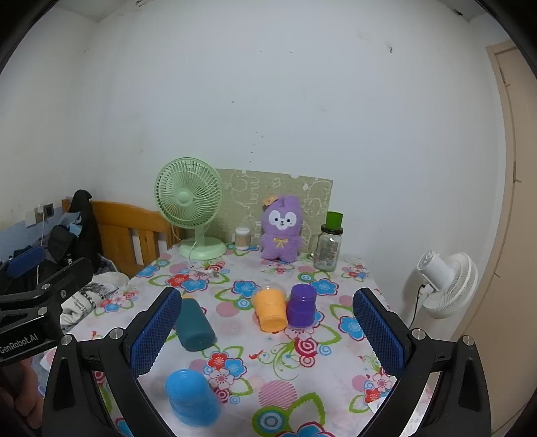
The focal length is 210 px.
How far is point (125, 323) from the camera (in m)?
0.325
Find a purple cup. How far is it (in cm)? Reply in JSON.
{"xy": [302, 305], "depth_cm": 37.7}
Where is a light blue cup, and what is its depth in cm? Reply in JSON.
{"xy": [189, 396], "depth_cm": 16.0}
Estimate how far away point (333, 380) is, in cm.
26.5
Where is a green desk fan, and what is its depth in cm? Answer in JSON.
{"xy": [191, 205], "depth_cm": 56.0}
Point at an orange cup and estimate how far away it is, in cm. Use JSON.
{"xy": [270, 311], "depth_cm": 37.1}
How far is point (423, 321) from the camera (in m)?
0.667
